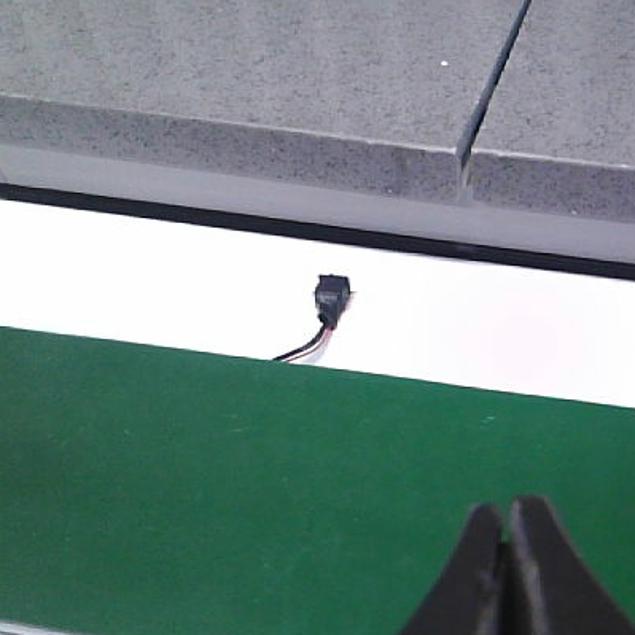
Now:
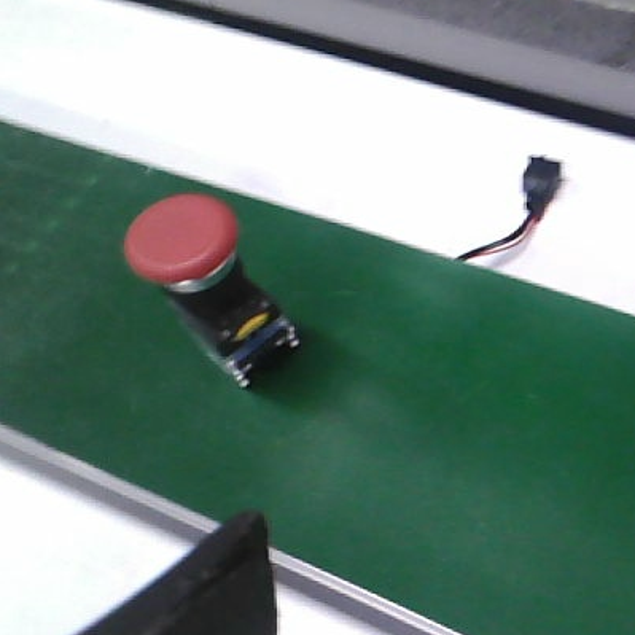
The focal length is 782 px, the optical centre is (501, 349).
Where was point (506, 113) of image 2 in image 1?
[297, 244]
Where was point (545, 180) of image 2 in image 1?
[335, 294]
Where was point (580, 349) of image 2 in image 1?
[373, 408]
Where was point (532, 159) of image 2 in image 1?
[322, 278]
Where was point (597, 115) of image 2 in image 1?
[377, 237]
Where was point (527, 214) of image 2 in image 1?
[321, 324]
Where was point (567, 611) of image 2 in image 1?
[383, 622]
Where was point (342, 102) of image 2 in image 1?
[140, 251]
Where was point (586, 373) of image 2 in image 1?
[380, 426]
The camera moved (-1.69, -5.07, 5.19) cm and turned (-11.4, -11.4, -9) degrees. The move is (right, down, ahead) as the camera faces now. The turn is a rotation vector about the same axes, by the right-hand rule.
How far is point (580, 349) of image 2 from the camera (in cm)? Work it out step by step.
Same point in image 1: (373, 408)
Lens distortion: small
Without the rotation = (373, 408) rotated by (11.4, 11.4, 9) degrees = (534, 244)
Disparity in y = 244 − 349 = -105 px
Pixels from centre = 244 − 349 = -105 px
Depth = (focal length × move down − pixels from centre × move ahead) / disparity = (782 × (-5.07) − (-105) × 5.19) / (-105) = (-3964.74 − (-544.95)) / (-105) = -3419.79 / (-105) = 32.6 cm
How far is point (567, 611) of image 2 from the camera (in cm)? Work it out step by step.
Same point in image 1: (383, 622)
Lens distortion: small
Without the rotation = (383, 622) rotated by (11.4, 11.4, 9) degrees = (514, 446)
Disparity in y = 446 − 611 = -165 px
Pixels from centre = 446 − 349 = 97 px
Depth = (focal length × move down − pixels from centre × move ahead) / disparity = (782 × (-5.07) − 97 × 5.19) / (-165) = (-3964.74 − 503.43) / (-165) = -4468.17 / (-165) = 27.1 cm
